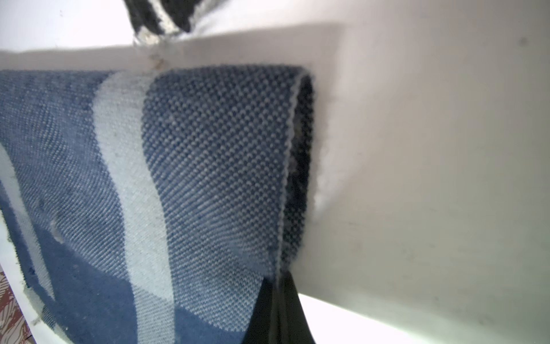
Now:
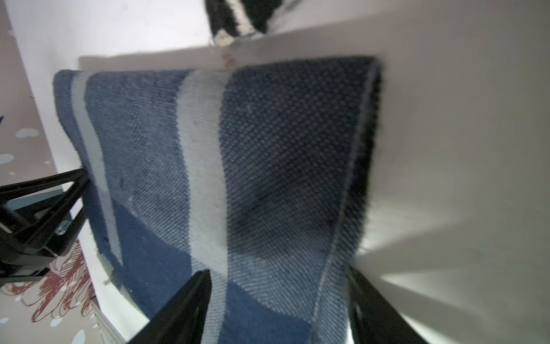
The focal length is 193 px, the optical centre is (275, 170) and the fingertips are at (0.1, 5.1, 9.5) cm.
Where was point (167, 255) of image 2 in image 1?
[105, 284]
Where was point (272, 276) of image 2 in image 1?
[223, 293]
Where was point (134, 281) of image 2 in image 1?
[70, 317]
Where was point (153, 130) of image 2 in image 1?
[72, 141]
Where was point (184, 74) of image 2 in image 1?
[103, 76]
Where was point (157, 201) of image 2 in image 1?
[86, 224]
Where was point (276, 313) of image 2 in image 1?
[230, 333]
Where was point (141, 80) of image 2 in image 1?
[51, 82]
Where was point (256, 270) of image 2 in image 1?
[205, 290]
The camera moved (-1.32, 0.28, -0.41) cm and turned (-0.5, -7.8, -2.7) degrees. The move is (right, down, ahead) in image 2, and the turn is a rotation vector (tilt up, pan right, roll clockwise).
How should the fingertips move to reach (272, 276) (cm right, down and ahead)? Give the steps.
Match in image 1: (223, 293)
Lens distortion: small
With the camera's turn undone = (223, 293) rotated by (0.5, 7.8, 2.7) degrees = (245, 285)
Shift in x = 245 - 272 = -27 px
Pixels from centre = 245 - 275 = -30 px
Depth = (focal length * move right - pixels from centre * move ahead) / shift = (193 * (-1.32) - (-30) * (-0.41)) / (-27) = (-254.76 - 12.3) / (-27) = -267.06 / (-27) = 9.9 cm
Right of the camera: about -0.2 cm
Down from the camera: about 5.1 cm
Offset = (right, down, depth) - fingertips = (-0.2, 5.1, 9.9) - (0.1, 5.1, 9.5) = (-0.3, 0.0, 0.4) cm
If I closed now, would that point be between the fingertips? yes
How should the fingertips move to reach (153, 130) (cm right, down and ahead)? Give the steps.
Match in image 1: (72, 141)
Lens distortion: small
With the camera's turn undone = (72, 141) rotated by (0.5, 7.8, 2.7) degrees = (122, 135)
Shift in x = 122 - 153 = -31 px
Pixels from centre = 122 - 275 = -153 px
Depth = (focal length * move right - pixels from centre * move ahead) / shift = (193 * (-1.32) - (-153) * (-0.41)) / (-31) = (-254.76 - 62.73) / (-31) = -317.49 / (-31) = 10.2 cm
Right of the camera: about -6.5 cm
Down from the camera: about -2.0 cm
Offset = (right, down, depth) - fingertips = (-6.5, -2.0, 10.2) - (0.1, 5.1, 9.5) = (-6.6, -7.1, 0.7) cm
If I closed now, would that point be between the fingertips? no
